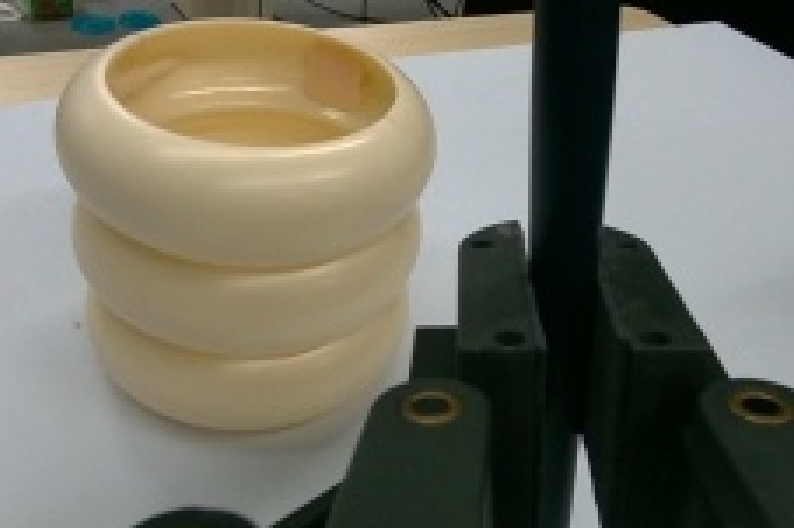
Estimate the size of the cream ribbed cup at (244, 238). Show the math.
True size ≈ 12.8 cm
Opposite edges: (244, 19), (244, 428)
Size in the image = 428 - 19 = 409 px
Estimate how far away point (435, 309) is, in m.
0.300
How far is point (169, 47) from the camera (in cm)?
23.5
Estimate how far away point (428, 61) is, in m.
0.490
